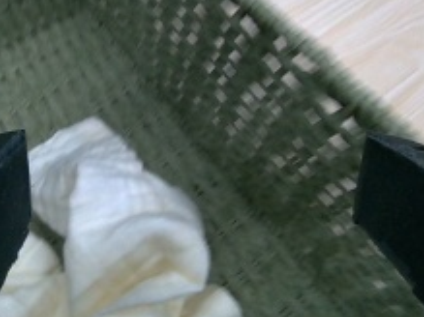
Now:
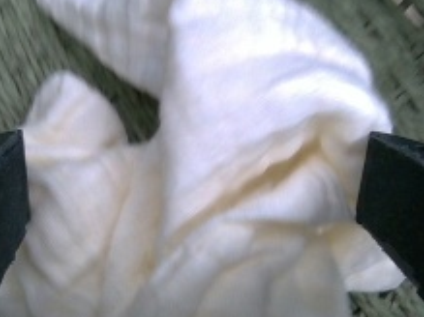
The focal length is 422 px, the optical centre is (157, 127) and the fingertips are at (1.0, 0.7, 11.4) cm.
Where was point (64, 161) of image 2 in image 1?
[22, 286]
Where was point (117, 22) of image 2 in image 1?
[49, 199]
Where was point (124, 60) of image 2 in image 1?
[55, 221]
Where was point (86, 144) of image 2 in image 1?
[35, 273]
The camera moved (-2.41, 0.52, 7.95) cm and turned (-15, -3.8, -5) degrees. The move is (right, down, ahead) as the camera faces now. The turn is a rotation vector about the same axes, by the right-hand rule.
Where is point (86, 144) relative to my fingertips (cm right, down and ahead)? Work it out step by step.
Match in image 1: (35, 273)
Lens distortion: small
Without the rotation = (35, 273) rotated by (15, 3.8, 5) degrees = (63, 147)
Parallax in x = 63 - 86 = -23 px
Pixels from centre = 63 - 157 = -94 px
Depth = (focal length * move right - pixels from centre * move ahead) / parallax = (422 * (-2.41) - (-94) * 7.95) / (-23) = (-1017.02 - (-747.3)) / (-23) = -269.72 / (-23) = 11.7 cm
Right of the camera = (x - centre x) * depth / focal length = (86 - 157) * 11.7 / 422 = -2.0 cm
Down from the camera = (y - centre y) * depth / focal length = (144 - 127) * 11.7 / 422 = 0.5 cm
Offset = (right, down, depth) - fingertips = (-2.0, 0.5, 11.7) - (1.0, 0.7, 11.4) = (-3.0, -0.2, 0.3) cm
Between the fingers? maybe
